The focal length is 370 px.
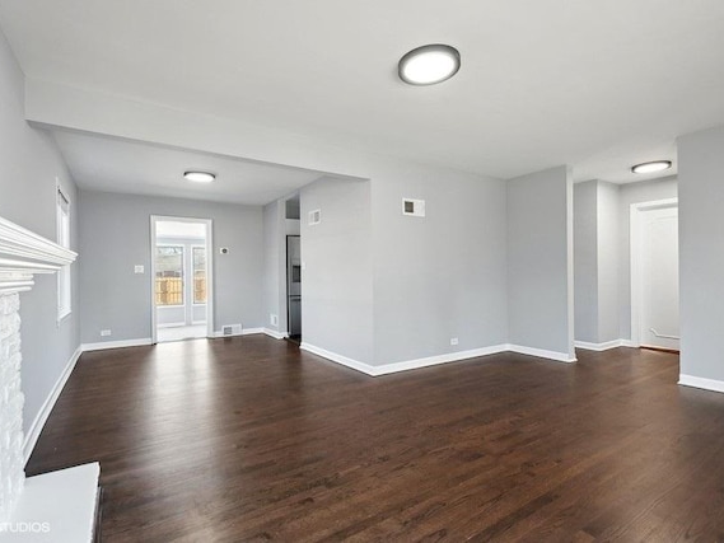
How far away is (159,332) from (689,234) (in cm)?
881

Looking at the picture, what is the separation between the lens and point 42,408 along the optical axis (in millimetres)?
2862

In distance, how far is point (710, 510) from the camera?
1894 mm

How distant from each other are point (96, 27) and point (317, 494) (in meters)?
2.84

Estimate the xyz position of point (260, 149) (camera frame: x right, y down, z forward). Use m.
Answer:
(-0.94, -1.13, 3.41)

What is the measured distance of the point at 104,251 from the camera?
5.83m

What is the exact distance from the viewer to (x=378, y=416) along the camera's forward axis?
3117 mm

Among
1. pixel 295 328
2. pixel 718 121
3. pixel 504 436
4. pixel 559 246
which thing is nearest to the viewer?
pixel 504 436

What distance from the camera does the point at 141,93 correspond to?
8.97ft

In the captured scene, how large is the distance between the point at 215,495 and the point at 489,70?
3120 mm

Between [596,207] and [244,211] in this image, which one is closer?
[596,207]

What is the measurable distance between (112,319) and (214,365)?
7.98ft

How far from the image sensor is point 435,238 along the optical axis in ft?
16.1

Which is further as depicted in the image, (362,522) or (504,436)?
(504,436)

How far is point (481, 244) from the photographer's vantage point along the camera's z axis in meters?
5.39

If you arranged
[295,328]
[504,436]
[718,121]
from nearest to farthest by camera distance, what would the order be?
1. [504,436]
2. [718,121]
3. [295,328]

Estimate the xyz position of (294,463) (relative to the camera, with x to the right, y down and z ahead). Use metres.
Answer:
(-0.42, 1.20, 2.32)

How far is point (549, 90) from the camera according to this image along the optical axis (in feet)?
9.53

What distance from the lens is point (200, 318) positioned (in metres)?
9.30

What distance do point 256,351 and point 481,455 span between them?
395cm

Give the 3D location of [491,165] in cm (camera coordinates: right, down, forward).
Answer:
(169, -138, 494)

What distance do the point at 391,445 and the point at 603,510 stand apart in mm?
1209
